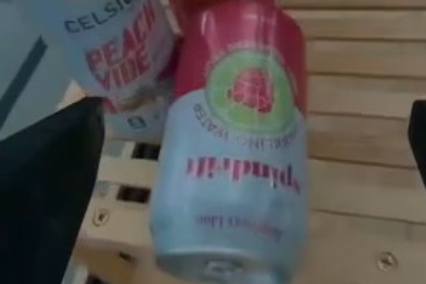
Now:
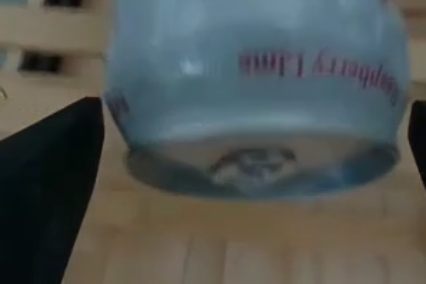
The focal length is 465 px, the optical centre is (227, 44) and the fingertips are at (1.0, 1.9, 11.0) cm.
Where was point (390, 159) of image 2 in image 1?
[287, 275]
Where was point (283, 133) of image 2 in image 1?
[225, 254]
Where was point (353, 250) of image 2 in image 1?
out of view
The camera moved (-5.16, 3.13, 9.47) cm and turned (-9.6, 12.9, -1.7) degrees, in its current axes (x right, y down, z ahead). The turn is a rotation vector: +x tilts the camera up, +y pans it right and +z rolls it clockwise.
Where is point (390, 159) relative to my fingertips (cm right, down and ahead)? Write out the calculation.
Same point in image 1: (287, 275)
Lens distortion: small
With the camera's turn undone = (287, 275) rotated by (9.6, -12.9, 1.7) degrees = (176, 184)
Shift in x = 176 - 390 = -214 px
Pixels from centre = 176 - 227 = -51 px
Depth = (focal length * move right - pixels from centre * move ahead) / shift = (465 * (-5.16) - (-51) * 9.47) / (-214) = (-2399.4 - (-482.97)) / (-214) = -1916.43 / (-214) = 9.0 cm
Right of the camera = (x - centre x) * depth / focal length = (390 - 227) * 9.0 / 465 = 3.2 cm
Down from the camera = (y - centre y) * depth / focal length = (159 - 44) * 9.0 / 465 = 2.2 cm
Offset = (right, down, depth) - fingertips = (3.2, 2.2, 9.0) - (1.0, 1.9, 11.0) = (2.2, 0.3, -2.0) cm
Between the fingers? maybe
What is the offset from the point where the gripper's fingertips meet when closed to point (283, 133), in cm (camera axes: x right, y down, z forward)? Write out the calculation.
Same point in image 1: (225, 254)
Lens distortion: small
With the camera's turn undone = (225, 254) rotated by (9.6, -12.9, 1.7) degrees = (116, 168)
Shift in x = 116 - 283 = -167 px
Pixels from centre = 116 - 227 = -111 px
Depth = (focal length * move right - pixels from centre * move ahead) / shift = (465 * (-5.16) - (-111) * 9.47) / (-167) = (-2399.4 - (-1051.17)) / (-167) = -1348.23 / (-167) = 8.1 cm
Right of the camera = (x - centre x) * depth / focal length = (283 - 227) * 8.1 / 465 = 1.0 cm
Down from the camera = (y - centre y) * depth / focal length = (133 - 44) * 8.1 / 465 = 1.6 cm
Offset = (right, down, depth) - fingertips = (1.0, 1.6, 8.1) - (1.0, 1.9, 11.0) = (0.0, -0.3, -2.9) cm
Between the fingers? maybe
